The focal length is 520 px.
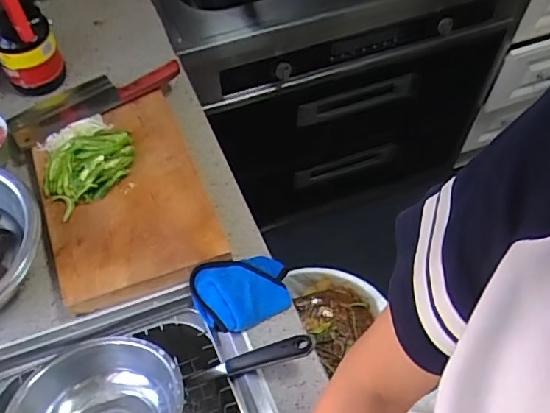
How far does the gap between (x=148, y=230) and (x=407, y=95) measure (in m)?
0.935

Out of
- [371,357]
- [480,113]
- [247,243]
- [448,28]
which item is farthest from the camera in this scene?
[480,113]

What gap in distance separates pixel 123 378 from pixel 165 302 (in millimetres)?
120

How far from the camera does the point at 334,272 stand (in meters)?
0.828

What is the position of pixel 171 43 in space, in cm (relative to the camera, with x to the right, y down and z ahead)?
(-20.9, -32.0, 105.8)

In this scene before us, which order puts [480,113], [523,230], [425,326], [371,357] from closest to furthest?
[523,230]
[425,326]
[371,357]
[480,113]

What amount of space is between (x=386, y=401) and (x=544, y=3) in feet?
4.358

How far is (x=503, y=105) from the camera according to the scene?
5.362ft

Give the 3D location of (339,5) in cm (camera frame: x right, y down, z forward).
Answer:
(13.1, -41.1, 113.3)

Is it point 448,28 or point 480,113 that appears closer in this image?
point 448,28

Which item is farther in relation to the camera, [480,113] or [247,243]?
[480,113]

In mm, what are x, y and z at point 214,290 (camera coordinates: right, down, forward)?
(-85, 118, 709)

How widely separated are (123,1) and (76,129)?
0.395m

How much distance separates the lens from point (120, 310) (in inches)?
28.01

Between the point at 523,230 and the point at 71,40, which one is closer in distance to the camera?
the point at 523,230

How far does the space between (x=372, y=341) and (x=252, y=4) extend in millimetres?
934

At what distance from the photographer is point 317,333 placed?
2.522 feet

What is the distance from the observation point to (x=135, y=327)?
71.4cm

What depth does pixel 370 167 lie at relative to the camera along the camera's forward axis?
1643 mm

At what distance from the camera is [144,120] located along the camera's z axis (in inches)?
34.87

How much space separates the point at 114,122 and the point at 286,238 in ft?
3.163

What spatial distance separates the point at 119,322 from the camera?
708 mm

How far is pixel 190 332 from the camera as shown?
728mm
